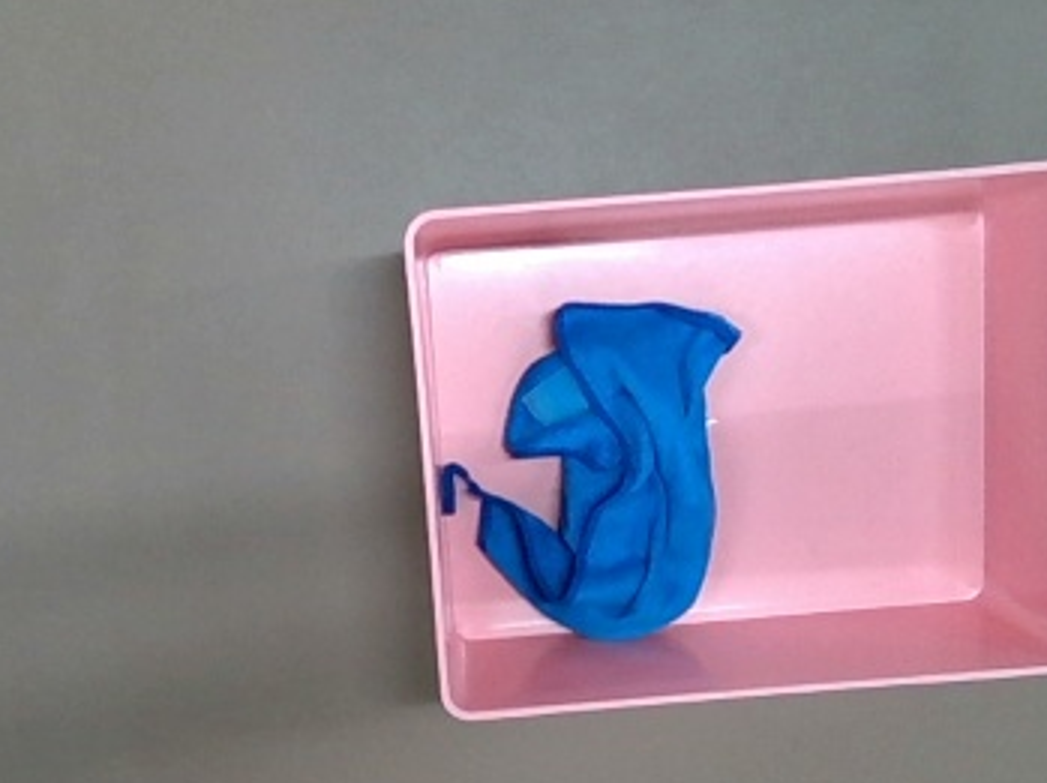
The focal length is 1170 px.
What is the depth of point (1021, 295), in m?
0.59
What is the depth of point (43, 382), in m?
0.63
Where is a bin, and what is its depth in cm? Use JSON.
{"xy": [1042, 424], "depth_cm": 58.1}
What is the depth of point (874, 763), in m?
0.67
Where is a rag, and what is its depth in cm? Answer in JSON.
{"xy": [622, 502], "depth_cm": 60.8}
